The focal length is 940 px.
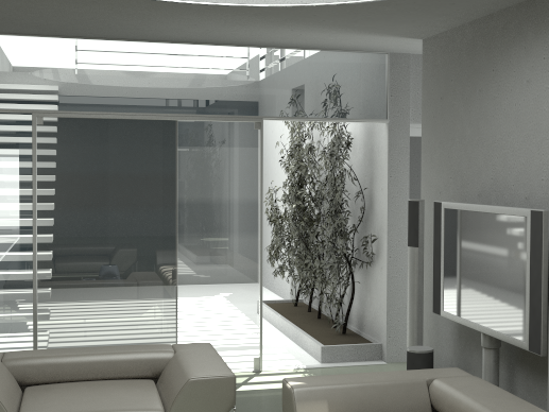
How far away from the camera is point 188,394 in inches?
199

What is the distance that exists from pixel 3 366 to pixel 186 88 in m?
3.01

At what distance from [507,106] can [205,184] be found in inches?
112

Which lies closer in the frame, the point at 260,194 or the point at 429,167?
the point at 429,167

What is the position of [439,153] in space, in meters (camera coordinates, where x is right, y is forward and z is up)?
(1.22, 6.92, 0.39)

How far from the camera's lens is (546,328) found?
486cm

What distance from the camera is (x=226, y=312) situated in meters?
7.83

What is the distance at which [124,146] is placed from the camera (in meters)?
7.62

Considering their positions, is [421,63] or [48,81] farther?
[421,63]

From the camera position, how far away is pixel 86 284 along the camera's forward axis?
25.0 feet

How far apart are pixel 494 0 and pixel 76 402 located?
3301 millimetres

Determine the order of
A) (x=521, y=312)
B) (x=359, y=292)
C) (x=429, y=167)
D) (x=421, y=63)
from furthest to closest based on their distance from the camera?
(x=359, y=292) → (x=421, y=63) → (x=429, y=167) → (x=521, y=312)

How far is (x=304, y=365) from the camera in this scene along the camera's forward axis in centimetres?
806

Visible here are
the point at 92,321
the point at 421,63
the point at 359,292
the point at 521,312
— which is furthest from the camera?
the point at 359,292

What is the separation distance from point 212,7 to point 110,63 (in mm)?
1791

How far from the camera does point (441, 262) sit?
20.6ft

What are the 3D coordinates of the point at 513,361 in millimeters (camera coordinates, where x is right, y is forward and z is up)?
(1473, 5699, -963)

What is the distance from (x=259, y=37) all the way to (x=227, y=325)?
235cm

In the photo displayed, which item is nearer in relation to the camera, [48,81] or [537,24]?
[537,24]

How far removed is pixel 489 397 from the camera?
14.5ft

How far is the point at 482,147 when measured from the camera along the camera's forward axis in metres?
6.14

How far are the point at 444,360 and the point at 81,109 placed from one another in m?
3.42

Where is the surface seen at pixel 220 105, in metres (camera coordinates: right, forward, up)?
(-0.44, 7.80, 0.82)
